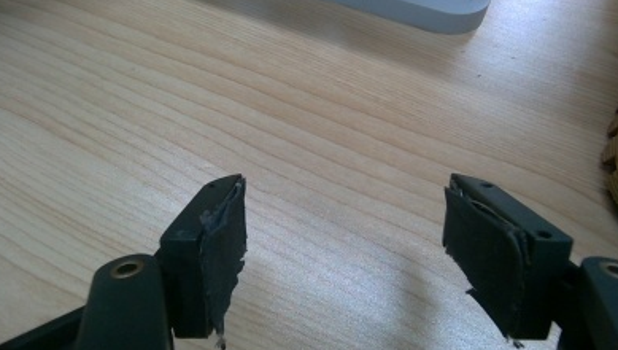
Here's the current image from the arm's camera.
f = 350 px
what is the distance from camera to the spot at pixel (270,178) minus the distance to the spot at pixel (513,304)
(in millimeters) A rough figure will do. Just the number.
73
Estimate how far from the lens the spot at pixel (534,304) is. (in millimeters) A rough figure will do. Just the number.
66
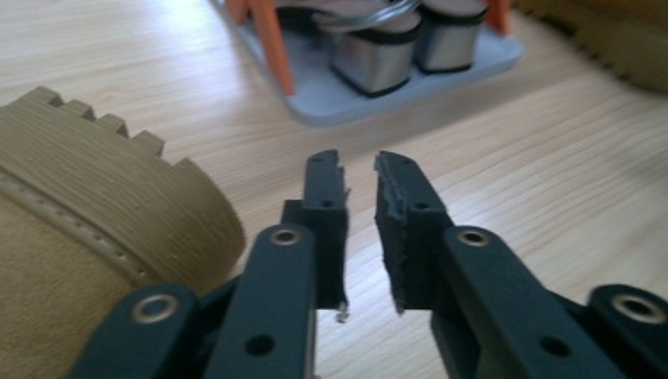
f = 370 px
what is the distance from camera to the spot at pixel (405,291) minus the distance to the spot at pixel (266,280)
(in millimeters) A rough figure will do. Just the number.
22
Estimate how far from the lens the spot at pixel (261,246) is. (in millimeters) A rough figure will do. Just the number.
72
